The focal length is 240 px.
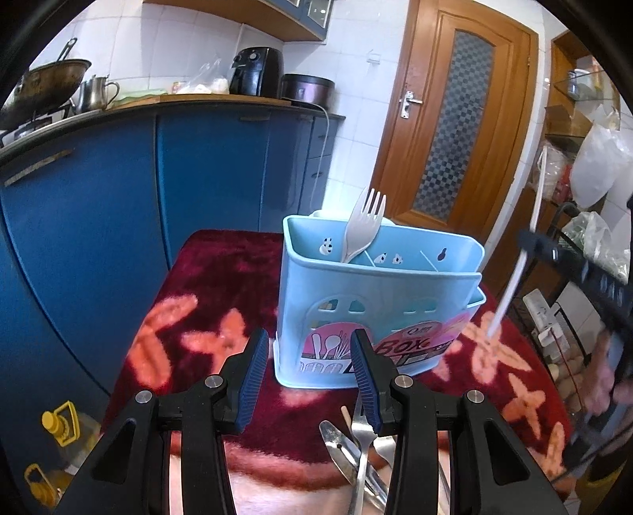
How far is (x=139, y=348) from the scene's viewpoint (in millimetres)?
199

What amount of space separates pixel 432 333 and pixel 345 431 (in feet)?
0.363

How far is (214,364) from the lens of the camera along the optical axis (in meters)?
0.211

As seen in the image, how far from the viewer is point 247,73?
77.6 centimetres

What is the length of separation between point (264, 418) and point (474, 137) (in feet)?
5.251

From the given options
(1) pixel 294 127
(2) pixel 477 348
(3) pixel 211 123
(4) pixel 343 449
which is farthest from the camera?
(1) pixel 294 127

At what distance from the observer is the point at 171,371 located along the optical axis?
19.0 centimetres

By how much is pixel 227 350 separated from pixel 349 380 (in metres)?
0.124

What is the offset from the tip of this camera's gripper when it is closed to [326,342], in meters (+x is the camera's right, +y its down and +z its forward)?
(0.011, 0.016, 0.039)

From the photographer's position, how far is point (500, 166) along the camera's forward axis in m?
1.044

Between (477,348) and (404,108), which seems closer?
(477,348)

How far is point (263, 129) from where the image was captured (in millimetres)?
748

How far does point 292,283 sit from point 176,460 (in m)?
0.164

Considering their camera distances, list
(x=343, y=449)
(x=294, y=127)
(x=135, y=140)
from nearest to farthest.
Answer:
1. (x=343, y=449)
2. (x=135, y=140)
3. (x=294, y=127)

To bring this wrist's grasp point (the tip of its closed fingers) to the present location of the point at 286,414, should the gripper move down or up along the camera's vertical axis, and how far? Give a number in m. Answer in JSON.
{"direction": "down", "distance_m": 0.087}

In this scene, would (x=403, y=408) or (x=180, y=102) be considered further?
(x=180, y=102)

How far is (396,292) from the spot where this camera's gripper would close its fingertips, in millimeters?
60

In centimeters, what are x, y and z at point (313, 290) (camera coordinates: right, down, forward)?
(0.1, 1.1, 14.3)

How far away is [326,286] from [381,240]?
0.274 ft

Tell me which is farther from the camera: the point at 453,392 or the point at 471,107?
the point at 471,107

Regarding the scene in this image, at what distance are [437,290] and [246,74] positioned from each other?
1.133 meters

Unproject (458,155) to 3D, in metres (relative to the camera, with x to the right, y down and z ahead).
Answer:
(0.868, -0.686, 1.141)

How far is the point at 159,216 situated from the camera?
522 mm

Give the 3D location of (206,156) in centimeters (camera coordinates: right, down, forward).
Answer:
(-29.1, -31.8, 58.1)

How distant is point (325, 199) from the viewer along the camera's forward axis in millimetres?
1662

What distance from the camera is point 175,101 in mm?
373

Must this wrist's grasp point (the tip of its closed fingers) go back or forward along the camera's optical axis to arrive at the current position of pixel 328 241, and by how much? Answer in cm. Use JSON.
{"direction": "forward", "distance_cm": 6.1}
